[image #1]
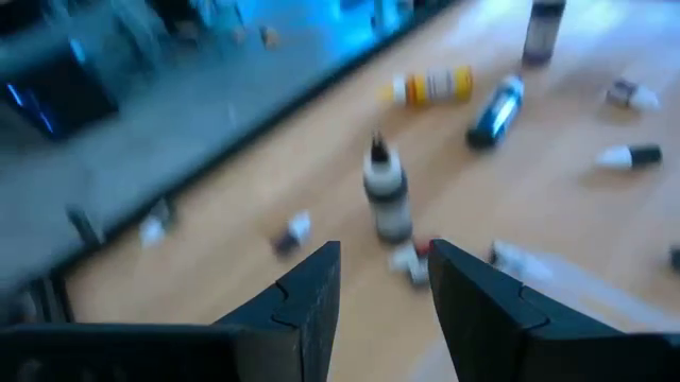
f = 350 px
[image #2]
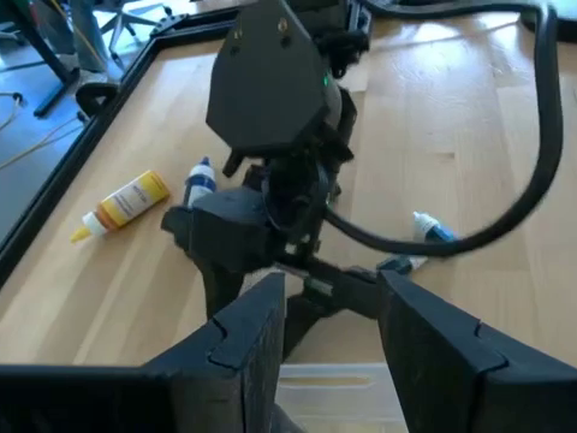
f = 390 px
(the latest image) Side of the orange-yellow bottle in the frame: left.
